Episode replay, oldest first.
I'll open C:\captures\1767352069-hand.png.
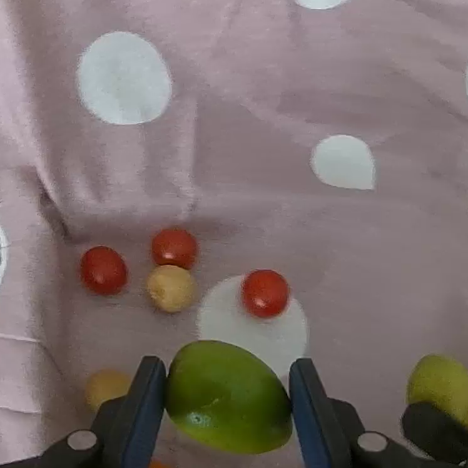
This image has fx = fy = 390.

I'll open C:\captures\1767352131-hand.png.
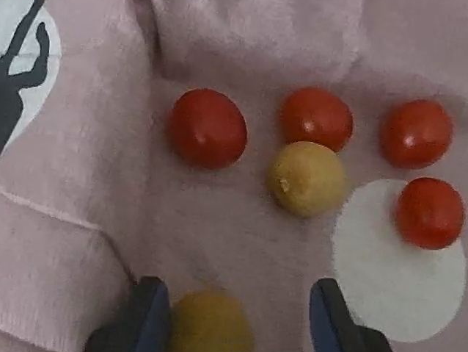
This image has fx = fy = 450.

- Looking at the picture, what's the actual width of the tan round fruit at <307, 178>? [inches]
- About 1.1in.
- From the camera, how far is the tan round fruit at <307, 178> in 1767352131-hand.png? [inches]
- About 6.1in from the camera.
